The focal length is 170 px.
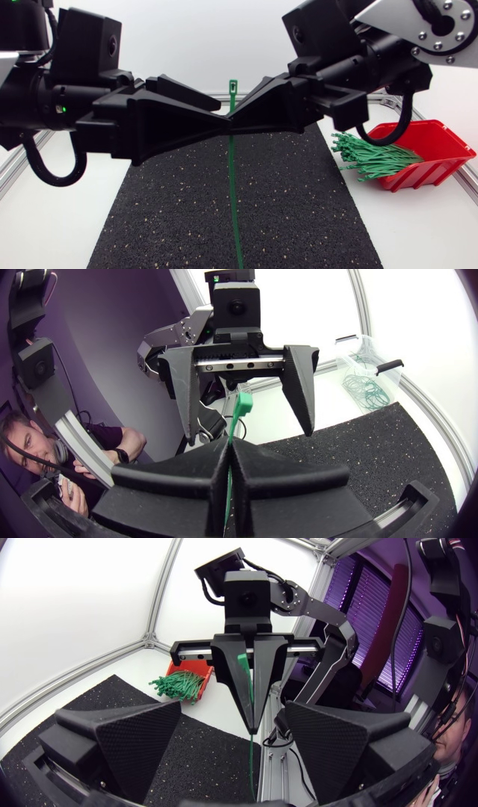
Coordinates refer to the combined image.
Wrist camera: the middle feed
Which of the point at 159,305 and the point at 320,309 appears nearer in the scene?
the point at 320,309

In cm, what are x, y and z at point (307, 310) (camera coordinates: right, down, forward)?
(32.8, -36.5, 62.4)

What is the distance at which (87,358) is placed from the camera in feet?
3.135

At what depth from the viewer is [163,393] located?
1772mm

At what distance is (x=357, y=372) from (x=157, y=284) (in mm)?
2724

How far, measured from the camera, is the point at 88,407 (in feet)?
3.470

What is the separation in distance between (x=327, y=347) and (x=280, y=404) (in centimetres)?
36.9

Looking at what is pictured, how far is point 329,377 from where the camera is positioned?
0.679 meters

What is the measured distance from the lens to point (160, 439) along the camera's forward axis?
1.539 m

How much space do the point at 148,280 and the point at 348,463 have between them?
9.001ft

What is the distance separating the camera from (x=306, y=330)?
0.671 meters

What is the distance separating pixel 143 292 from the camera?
5.593ft

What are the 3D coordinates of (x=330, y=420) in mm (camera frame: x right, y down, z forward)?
(319, 82, 481)

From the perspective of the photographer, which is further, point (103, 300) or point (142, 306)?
point (142, 306)

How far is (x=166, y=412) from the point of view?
1.738m

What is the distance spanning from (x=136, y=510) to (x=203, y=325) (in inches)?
9.96

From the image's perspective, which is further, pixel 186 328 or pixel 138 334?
pixel 138 334
